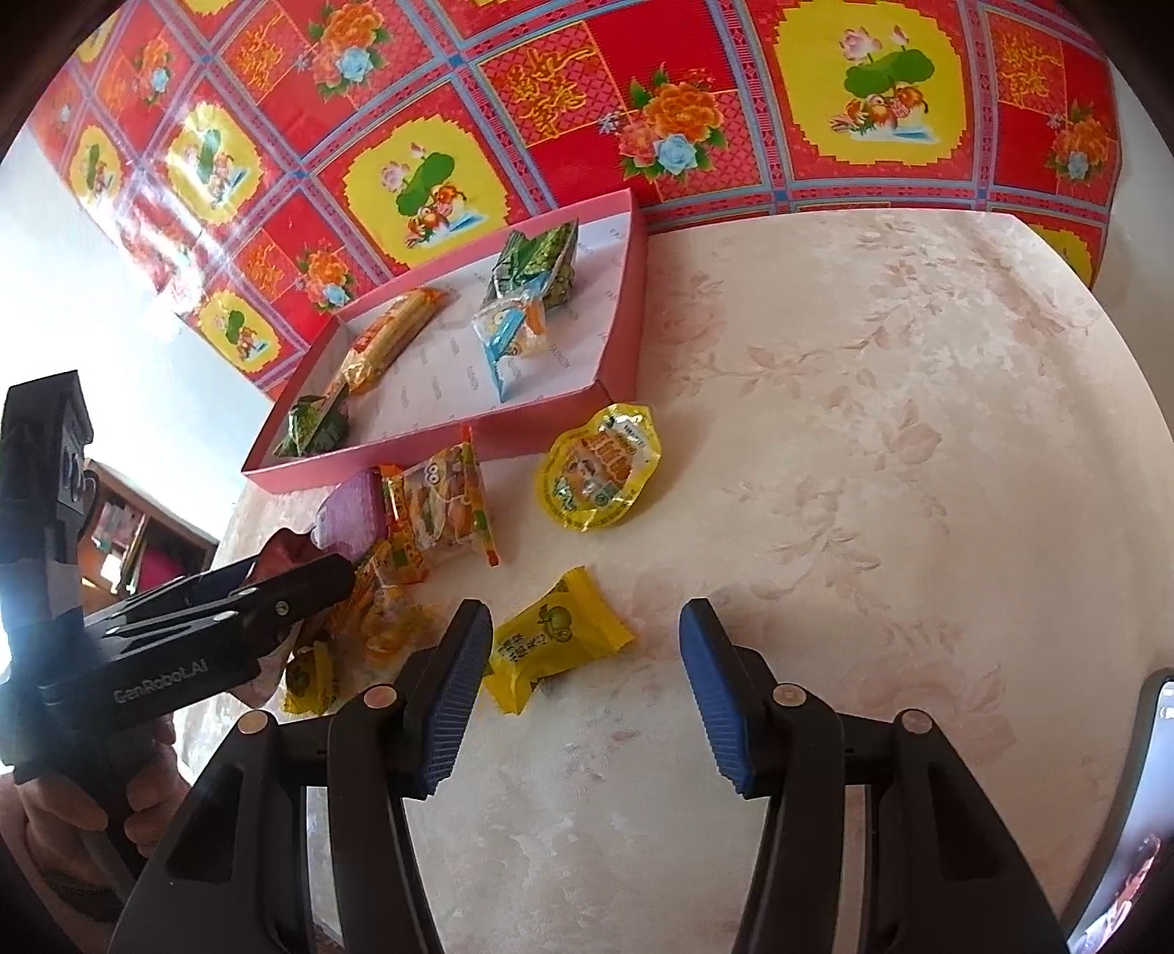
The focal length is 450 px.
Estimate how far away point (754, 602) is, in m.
0.12
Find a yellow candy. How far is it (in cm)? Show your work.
Position in the image: (551, 638)
Edge pixels: (522, 609), (567, 671)
Apparent size = √((567 - 522)² + (671 - 609)²) = 77 px
Physical size ≈ 2.3 cm
Depth = focal length · physical size / apparent size = 450 · 2.3 / 77 = 13.4 cm
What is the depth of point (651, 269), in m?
0.23
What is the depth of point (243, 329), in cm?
35.7
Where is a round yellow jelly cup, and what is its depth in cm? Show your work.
Position in the image: (599, 470)
Edge pixels: (562, 524), (637, 405)
Apparent size = √((637 - 562)² + (524 - 405)²) = 141 px
Physical size ≈ 4.7 cm
Depth = focal length · physical size / apparent size = 450 · 4.7 / 141 = 15.0 cm
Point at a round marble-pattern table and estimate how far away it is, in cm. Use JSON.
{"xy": [880, 439], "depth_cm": 12.9}
